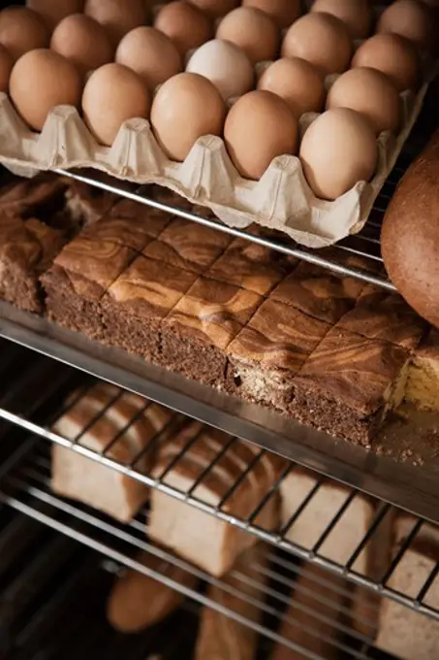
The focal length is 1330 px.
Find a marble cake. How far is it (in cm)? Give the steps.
Pixel: (236, 318)
Opposite edges: (59, 254), (405, 377)
Apparent size = √((405 − 59)² + (377 − 254)²) = 367 px
Real size ≈ 22.2 cm
Depth = focal length × real size ÷ apparent size = 1330 × 22.2 ÷ 367 = 80.5 cm
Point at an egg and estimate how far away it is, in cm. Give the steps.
Pixel: (338, 152)
Opposite edges: (322, 198), (353, 110)
Apparent size = √((353 − 322)² + (198 − 110)²) = 93 px
Real size ≈ 5.3 cm
Depth = focal length × real size ÷ apparent size = 1330 × 5.3 ÷ 93 = 75.8 cm
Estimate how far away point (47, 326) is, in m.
0.841
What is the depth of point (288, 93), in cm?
78.7
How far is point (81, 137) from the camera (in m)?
0.792
